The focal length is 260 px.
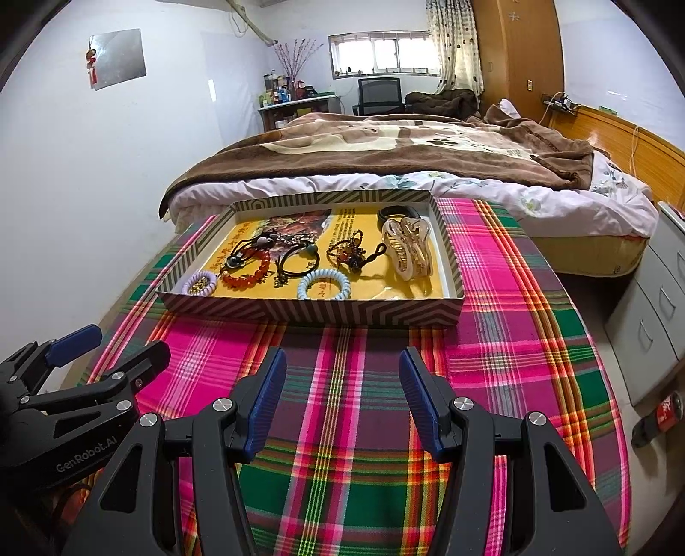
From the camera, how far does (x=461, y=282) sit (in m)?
0.208

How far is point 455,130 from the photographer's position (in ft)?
4.067

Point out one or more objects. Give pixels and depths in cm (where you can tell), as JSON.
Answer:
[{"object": "bottle", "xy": [655, 417]}, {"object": "striped cardboard tray", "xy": [308, 314], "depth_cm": 23.0}, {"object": "blue coil tie", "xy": [324, 285]}, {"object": "red bead bracelet", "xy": [251, 274]}]

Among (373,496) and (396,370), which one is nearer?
(373,496)

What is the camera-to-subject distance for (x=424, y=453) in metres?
0.144

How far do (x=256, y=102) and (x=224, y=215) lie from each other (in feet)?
8.074

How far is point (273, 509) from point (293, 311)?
0.164m

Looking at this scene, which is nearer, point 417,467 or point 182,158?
point 417,467

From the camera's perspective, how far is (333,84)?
2175 mm

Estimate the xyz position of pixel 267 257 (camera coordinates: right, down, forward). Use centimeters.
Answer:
(-8.9, -3.7, 31.2)

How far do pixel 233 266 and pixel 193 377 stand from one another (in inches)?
6.00

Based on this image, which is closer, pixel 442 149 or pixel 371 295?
pixel 371 295

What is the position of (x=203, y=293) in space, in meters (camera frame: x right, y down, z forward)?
(-0.161, 0.007, 0.280)

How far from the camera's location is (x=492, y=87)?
59.61 inches

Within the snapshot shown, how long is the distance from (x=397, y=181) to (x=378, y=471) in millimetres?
635

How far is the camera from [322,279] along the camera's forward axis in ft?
0.924

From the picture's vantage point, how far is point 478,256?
28.9 centimetres

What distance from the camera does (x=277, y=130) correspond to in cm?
104.1
